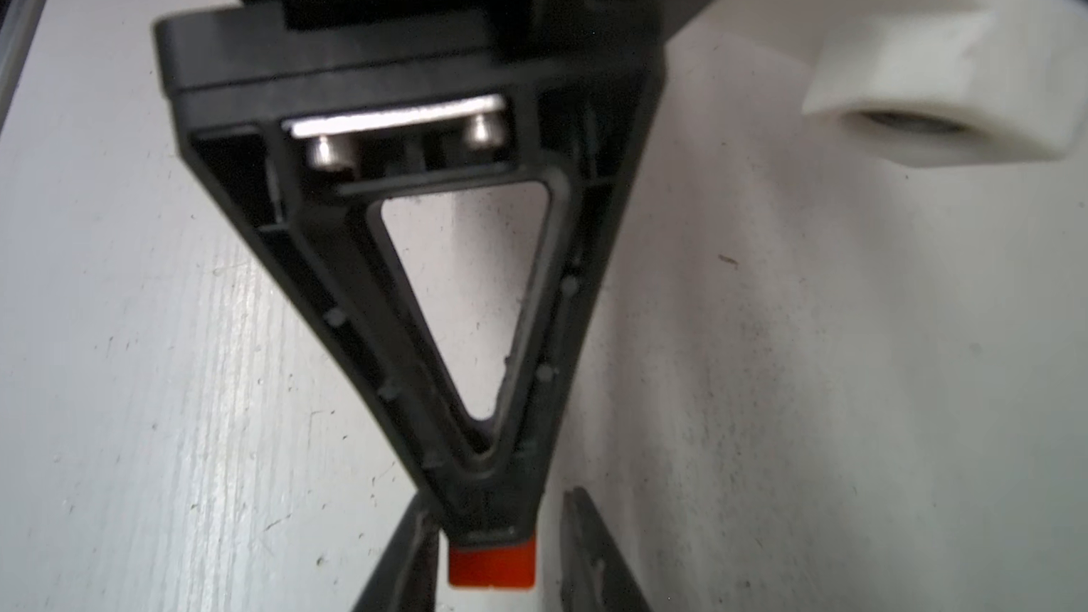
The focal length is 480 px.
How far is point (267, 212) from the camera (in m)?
0.068
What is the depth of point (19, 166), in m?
0.183
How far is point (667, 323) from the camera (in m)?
0.186
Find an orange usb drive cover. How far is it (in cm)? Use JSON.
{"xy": [487, 567], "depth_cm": 8.8}
